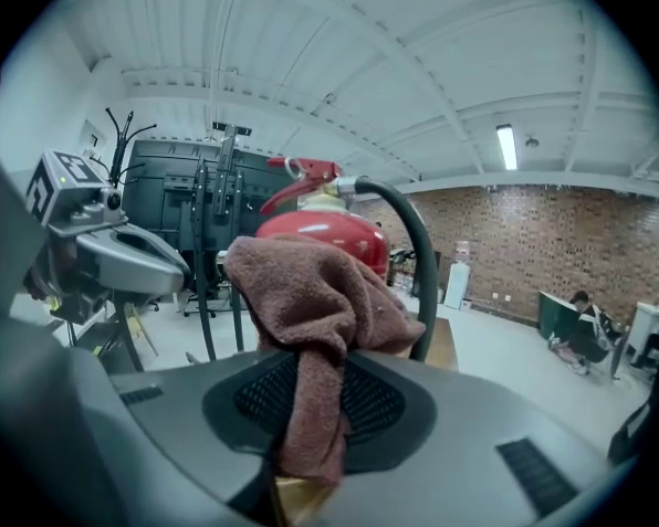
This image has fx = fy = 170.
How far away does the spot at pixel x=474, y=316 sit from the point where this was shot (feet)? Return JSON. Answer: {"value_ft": 7.8}
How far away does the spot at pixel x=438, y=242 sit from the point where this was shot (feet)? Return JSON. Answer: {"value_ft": 10.9}
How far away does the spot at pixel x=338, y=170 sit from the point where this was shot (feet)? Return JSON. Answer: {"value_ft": 0.5}
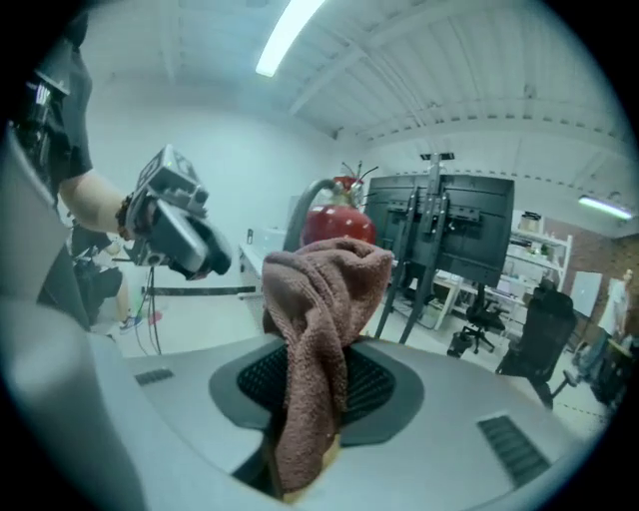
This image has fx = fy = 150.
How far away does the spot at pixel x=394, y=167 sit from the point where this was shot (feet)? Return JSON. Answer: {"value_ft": 10.3}
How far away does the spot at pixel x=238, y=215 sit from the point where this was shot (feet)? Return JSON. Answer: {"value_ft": 6.0}
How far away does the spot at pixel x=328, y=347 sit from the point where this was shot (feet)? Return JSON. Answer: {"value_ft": 0.2}
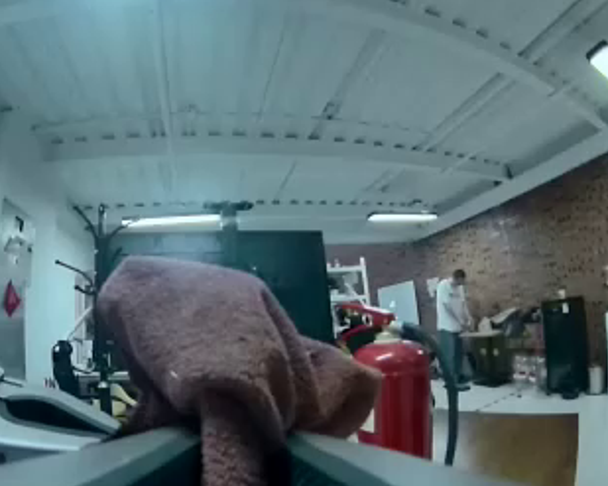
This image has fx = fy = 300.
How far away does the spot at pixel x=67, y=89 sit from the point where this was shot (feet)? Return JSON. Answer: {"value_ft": 5.4}
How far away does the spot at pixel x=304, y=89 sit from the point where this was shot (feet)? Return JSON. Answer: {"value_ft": 7.6}
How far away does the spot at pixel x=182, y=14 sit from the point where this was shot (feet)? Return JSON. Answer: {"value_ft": 4.7}
